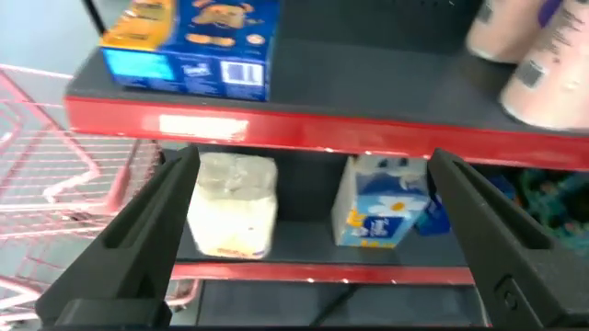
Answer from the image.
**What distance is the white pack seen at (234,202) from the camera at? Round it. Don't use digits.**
Fifty-five centimetres

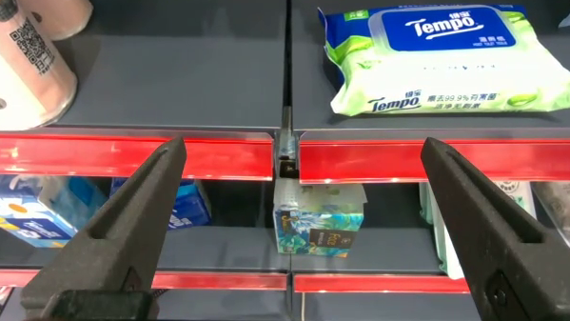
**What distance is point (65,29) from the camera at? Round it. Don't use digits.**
Thirty-three centimetres

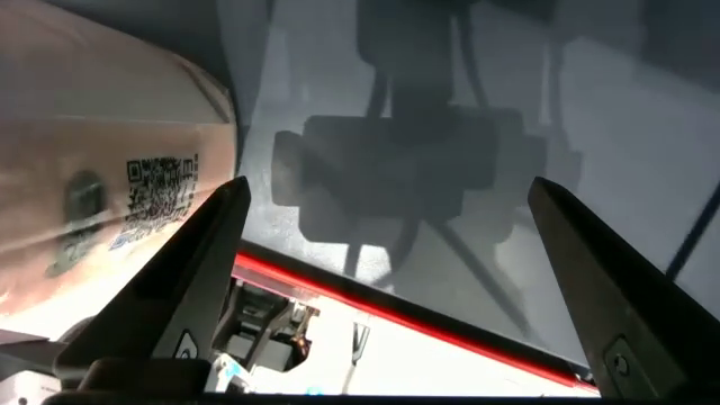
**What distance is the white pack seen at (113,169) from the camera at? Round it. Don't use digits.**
Nine centimetres

